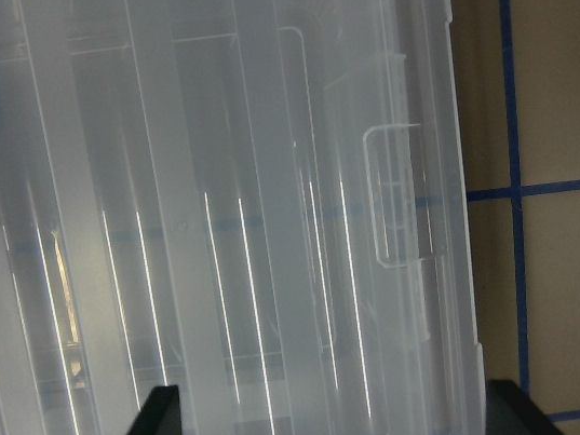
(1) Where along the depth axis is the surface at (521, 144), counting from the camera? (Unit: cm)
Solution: 48.1 cm
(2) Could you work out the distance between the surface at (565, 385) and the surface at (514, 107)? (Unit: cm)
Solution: 29.2 cm
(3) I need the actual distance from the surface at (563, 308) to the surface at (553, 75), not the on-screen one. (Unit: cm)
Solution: 23.1 cm
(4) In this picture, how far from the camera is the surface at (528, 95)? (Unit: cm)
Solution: 47.5 cm
